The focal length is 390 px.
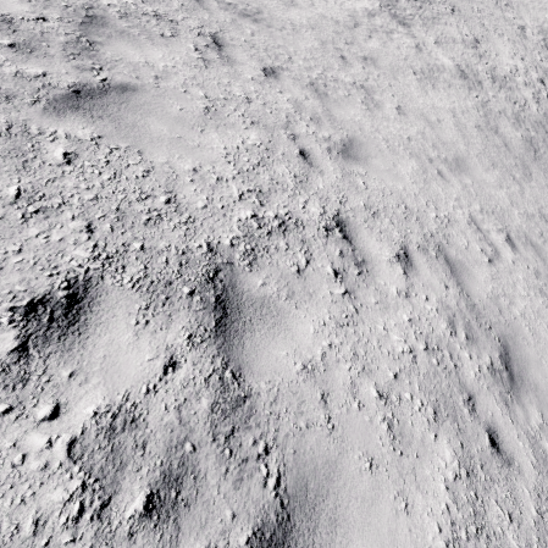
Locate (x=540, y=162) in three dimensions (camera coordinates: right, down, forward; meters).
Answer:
(9.35, -3.90, 12.75)

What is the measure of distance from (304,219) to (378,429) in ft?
7.83

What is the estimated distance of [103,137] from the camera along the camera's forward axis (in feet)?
12.1

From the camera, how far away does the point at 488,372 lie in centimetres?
463

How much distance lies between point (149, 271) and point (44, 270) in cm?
67

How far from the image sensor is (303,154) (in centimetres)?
554

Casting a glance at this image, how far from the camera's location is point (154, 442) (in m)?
2.40

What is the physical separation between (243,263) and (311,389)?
127cm

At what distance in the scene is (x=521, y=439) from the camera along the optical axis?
165 inches

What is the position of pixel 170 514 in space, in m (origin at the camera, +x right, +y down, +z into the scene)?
(-0.54, 1.28, 2.23)

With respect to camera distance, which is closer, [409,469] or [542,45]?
[409,469]

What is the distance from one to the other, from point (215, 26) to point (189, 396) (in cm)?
677

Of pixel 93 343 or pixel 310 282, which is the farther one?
pixel 310 282

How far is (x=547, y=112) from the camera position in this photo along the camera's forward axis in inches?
685

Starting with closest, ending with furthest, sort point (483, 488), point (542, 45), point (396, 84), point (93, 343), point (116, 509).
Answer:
point (116, 509), point (93, 343), point (483, 488), point (396, 84), point (542, 45)

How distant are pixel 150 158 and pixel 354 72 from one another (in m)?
7.63

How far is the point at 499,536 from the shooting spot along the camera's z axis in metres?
3.24

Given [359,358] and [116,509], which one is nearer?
[116,509]

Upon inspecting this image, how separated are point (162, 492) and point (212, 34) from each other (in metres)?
6.85

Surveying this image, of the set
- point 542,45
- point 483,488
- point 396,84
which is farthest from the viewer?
point 542,45

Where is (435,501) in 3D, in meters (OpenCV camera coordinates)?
(1.29, 1.80, 3.11)

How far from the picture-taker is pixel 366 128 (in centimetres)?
765

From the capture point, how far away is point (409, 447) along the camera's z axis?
3.31 m
